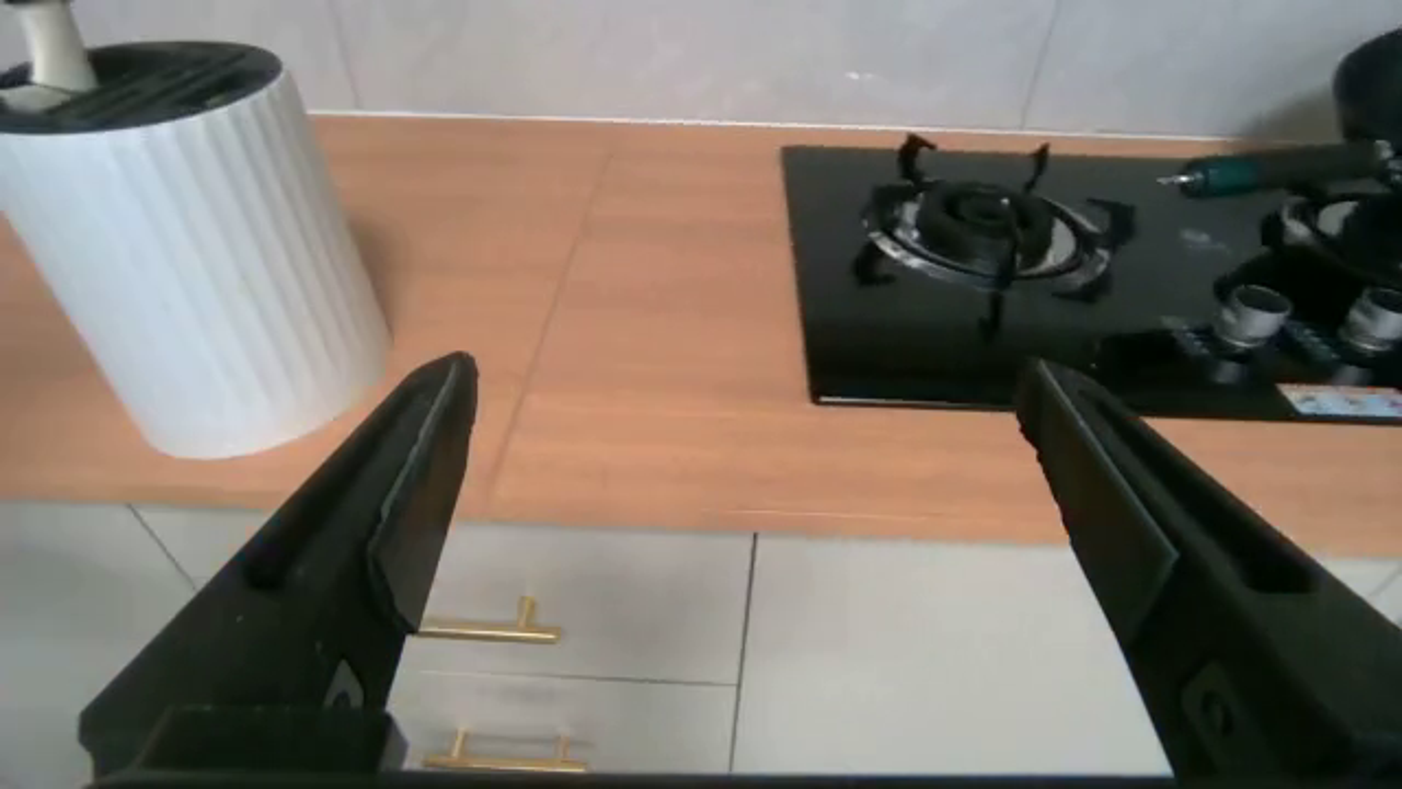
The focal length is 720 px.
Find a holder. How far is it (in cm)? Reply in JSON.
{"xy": [196, 242], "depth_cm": 36.5}
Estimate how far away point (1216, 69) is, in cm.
76.7
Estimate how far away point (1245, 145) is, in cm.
80.5
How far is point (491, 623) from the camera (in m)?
0.514
